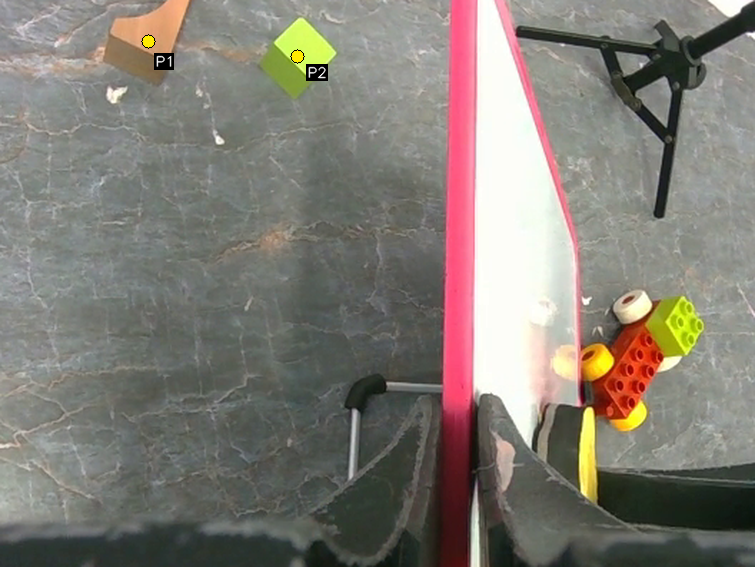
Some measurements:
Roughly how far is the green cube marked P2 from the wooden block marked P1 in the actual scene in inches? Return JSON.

{"value_in": 2.8}

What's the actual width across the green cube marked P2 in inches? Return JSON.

{"value_in": 1.4}

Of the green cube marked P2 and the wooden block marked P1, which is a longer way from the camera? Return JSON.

{"value": "green cube"}

